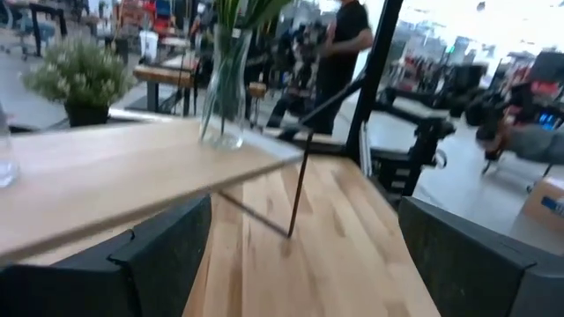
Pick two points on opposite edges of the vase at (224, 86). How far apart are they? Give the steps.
Physical size ≈ 4.6 cm
Endpoints: (208, 85), (244, 89)
Size in pixels = √((244 − 208)² + (89 − 85)²) = 36 px
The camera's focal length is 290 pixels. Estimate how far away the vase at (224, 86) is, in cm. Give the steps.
Depth = focal length × physical size ÷ size in pixels = 290 × 4.6 ÷ 36 = 37.1 cm
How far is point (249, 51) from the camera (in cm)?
58.0
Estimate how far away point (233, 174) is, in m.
0.311
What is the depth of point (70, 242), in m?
0.192
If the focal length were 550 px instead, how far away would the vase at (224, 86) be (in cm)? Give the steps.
Depth = focal length × physical size ÷ size in pixels = 550 × 4.6 ÷ 36 = 70.3 cm
